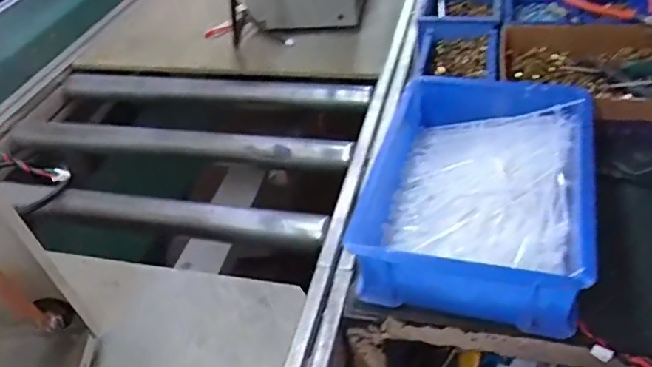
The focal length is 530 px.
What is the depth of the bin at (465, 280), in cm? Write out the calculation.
Endpoints: (470, 79), (470, 316)
Real size ≈ 25.1 cm
Size in pixels = 316 - 79 = 237 px
Depth = focal length · real size / size in pixels = 530 · 25.1 / 237 = 56.1 cm
